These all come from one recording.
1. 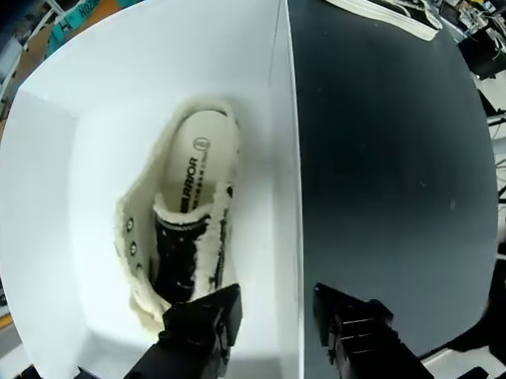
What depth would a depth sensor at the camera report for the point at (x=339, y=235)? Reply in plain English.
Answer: The depth of the point at (x=339, y=235) is 205 millimetres.
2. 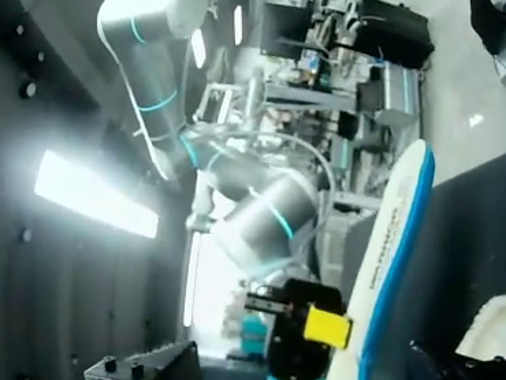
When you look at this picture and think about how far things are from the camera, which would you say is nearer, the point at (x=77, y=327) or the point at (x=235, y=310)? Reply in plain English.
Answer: The nearer to the camera, of the point at (x=77, y=327) and the point at (x=235, y=310), is the point at (x=77, y=327).
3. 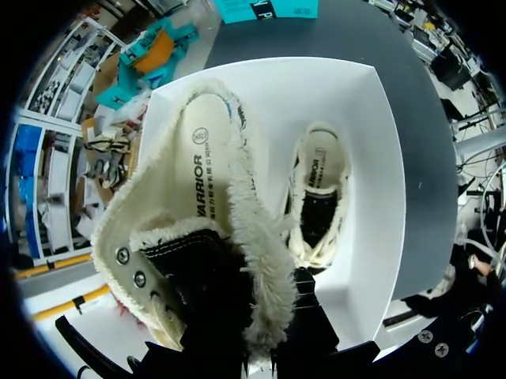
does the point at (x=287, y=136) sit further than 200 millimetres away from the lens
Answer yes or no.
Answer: Yes
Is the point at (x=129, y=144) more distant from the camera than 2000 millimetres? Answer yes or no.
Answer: No
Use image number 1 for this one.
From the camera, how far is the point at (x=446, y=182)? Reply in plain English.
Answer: The point at (x=446, y=182) sits 208 millimetres from the camera.
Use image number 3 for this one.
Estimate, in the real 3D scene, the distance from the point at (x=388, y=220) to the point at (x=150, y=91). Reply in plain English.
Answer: Going straight from the point at (x=388, y=220) to the point at (x=150, y=91) covers 1722 millimetres.
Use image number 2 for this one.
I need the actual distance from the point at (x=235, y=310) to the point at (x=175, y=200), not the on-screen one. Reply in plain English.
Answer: The point at (x=235, y=310) and the point at (x=175, y=200) sit about 2516 millimetres from each other.
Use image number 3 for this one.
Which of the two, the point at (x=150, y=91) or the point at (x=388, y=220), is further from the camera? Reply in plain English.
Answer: Ranking the point at (x=150, y=91) and the point at (x=388, y=220) by depth, the farther comes out as the point at (x=150, y=91).
